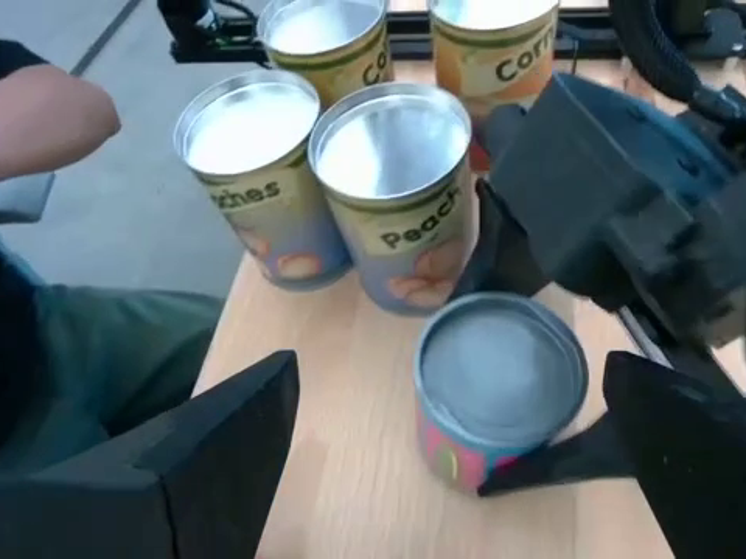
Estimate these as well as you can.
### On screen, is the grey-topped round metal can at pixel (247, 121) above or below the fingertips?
above

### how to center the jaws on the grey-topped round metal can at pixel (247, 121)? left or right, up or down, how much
8.7 cm left and 4.4 cm up

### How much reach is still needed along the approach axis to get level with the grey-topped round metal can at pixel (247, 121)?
14.7 cm

